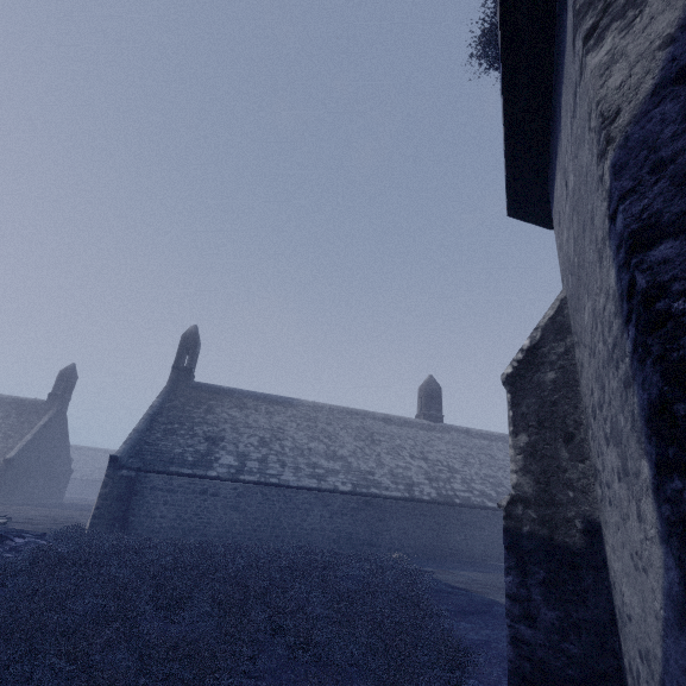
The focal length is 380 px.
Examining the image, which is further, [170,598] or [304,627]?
[170,598]

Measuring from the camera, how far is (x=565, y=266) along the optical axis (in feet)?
17.6

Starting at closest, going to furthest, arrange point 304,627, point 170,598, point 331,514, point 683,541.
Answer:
point 683,541
point 304,627
point 170,598
point 331,514

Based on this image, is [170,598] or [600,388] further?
[170,598]

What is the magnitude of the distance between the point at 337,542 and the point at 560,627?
16.4 meters

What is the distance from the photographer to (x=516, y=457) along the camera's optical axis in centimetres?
534

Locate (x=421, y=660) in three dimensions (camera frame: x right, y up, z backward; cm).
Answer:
(100, -408, -473)

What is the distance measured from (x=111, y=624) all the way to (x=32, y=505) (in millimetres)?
34482

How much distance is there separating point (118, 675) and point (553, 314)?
658 centimetres

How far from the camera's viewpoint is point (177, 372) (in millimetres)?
25114

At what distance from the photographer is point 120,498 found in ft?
54.7

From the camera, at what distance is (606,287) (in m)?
3.14

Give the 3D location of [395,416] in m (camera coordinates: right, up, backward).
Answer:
(4.05, -5.80, -29.29)

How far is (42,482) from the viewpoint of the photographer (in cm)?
3534

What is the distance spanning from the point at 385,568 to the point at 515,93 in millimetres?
12608

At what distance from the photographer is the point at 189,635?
435 cm

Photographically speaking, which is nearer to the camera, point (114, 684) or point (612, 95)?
point (612, 95)

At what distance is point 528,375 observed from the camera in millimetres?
5564

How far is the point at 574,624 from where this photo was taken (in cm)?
414

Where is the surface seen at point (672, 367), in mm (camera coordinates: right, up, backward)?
(1785, -142, -2056)

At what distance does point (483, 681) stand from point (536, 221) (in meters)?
7.33

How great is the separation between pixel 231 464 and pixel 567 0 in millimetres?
19919

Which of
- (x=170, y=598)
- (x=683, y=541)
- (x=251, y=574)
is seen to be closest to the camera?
(x=683, y=541)
